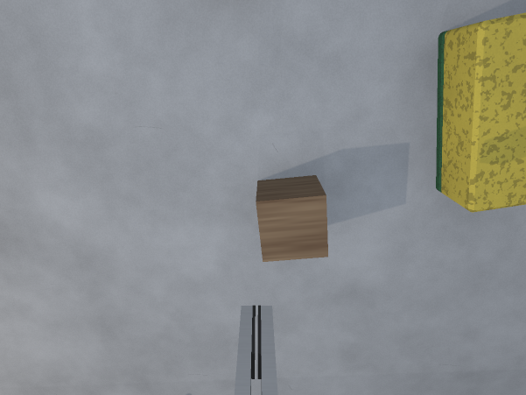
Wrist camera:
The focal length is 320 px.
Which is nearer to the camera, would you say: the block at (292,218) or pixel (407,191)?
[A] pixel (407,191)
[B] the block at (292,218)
[B] the block at (292,218)
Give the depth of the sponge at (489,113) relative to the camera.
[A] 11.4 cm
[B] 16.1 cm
[B] 16.1 cm
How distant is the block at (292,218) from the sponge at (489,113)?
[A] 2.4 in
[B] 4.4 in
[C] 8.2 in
[B] 4.4 in
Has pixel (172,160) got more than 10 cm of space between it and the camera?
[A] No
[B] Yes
[B] Yes
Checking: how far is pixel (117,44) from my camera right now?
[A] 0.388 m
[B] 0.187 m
[B] 0.187 m
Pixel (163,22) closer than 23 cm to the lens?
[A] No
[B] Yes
[B] Yes
